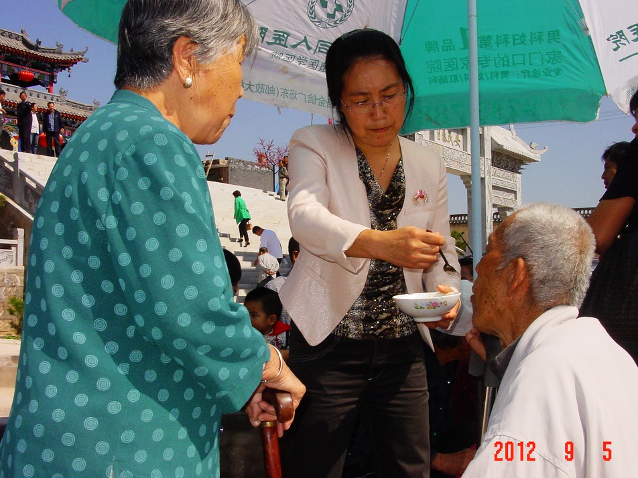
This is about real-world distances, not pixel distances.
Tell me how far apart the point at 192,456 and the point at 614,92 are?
8.68 feet

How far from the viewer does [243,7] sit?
5.29ft

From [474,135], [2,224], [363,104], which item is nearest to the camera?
[363,104]

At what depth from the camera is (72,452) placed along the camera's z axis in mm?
1216

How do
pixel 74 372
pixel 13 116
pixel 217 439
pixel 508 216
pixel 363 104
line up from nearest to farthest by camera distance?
pixel 74 372 → pixel 217 439 → pixel 508 216 → pixel 363 104 → pixel 13 116

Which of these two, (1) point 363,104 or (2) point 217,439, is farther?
(1) point 363,104

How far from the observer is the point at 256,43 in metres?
1.67

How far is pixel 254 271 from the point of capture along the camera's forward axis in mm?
15370

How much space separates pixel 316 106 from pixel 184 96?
192 cm

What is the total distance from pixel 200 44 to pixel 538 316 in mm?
1207

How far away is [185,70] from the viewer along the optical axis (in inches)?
57.3

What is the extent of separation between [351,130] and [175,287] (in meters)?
1.39

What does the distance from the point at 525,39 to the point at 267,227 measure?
1960cm

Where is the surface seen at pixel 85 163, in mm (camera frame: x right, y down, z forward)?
(-498, -162, 1274)

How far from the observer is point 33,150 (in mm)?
20192

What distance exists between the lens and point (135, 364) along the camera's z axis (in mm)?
1274

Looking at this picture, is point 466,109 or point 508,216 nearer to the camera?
point 508,216

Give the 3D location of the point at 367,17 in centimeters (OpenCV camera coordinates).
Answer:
(27, -125, 337)

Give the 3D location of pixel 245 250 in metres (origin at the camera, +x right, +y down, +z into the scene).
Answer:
(-2.22, 0.34, 18.06)

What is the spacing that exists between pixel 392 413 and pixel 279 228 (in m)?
20.8

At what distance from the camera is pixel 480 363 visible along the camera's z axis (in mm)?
2538

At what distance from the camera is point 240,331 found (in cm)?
129

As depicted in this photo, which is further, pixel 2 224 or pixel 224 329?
pixel 2 224
